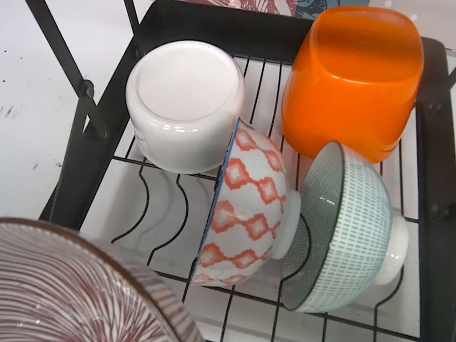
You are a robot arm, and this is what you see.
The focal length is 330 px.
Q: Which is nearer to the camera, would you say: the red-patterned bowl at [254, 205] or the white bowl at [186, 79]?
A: red-patterned bowl
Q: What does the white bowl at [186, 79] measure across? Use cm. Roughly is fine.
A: 9
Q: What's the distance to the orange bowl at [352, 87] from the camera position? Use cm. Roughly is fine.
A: 24
